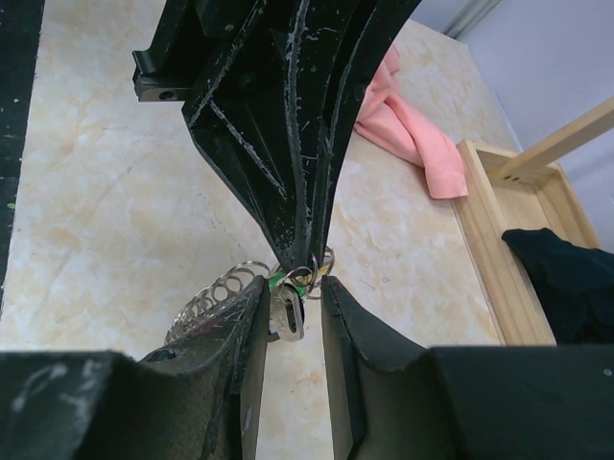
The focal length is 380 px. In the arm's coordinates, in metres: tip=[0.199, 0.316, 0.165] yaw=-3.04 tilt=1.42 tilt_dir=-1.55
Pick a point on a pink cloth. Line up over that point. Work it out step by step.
Pink cloth: pixel (393, 125)
Going straight down, the gripper lands at: (279, 296)
Offset right in the picture ≈ 0.192 m
Offset up in the picture ≈ 0.290 m
Picture right, in the arm's axes = (cos(yaw), sin(yaw)) = (cos(-3.04), sin(-3.04)) = (-0.995, -0.101)
Picture up, in the arm's axes = (-sin(yaw), cos(yaw)) = (0.101, -0.995)
Move = offset right × picture right + offset up × picture up = 0.192 × (-0.995, -0.101) + 0.290 × (0.101, -0.995) = (-0.162, -0.308) m
Target = tip + move = (0.199, 0.316) + (-0.162, -0.308) = (0.037, 0.008) m
Distance to move = √((-0.162)² + (-0.308)²) = 0.348 m
Lined up already (within 0.02 m)? 0.348 ≥ 0.02, so no
